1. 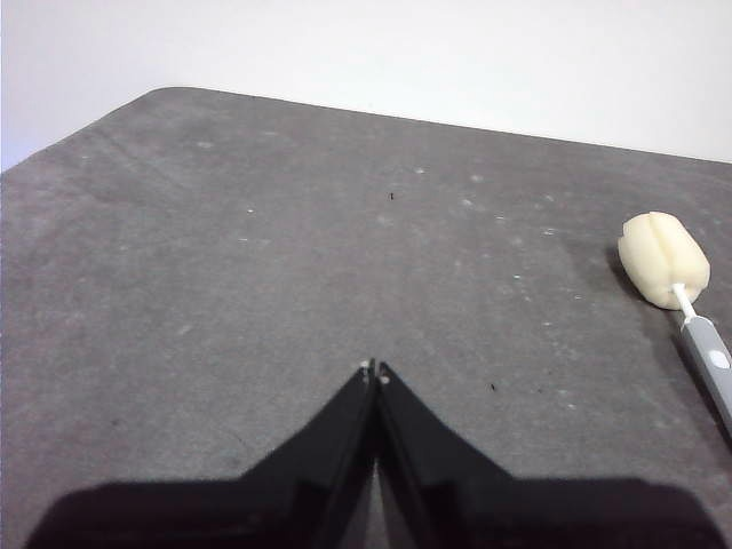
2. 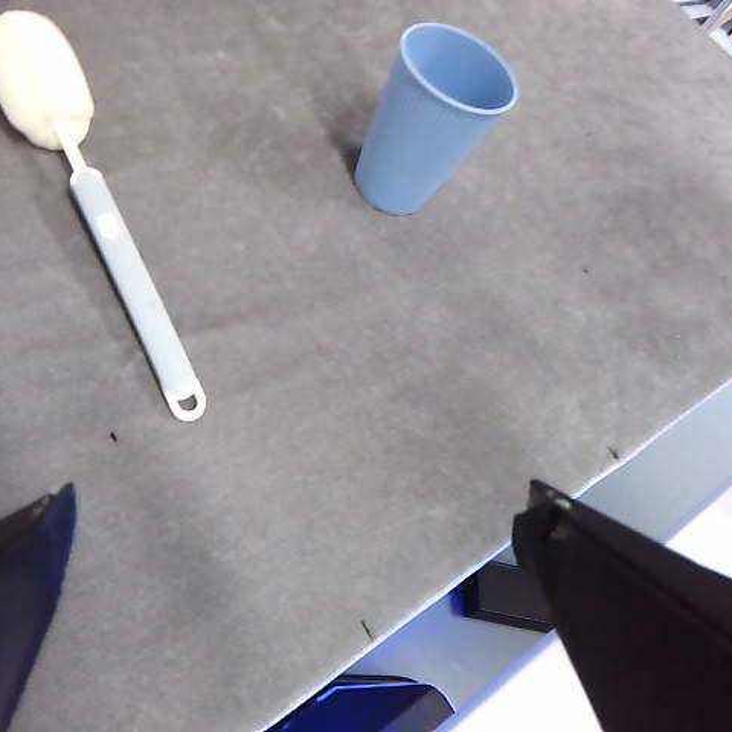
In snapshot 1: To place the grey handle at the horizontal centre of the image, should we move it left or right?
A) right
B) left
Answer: B)
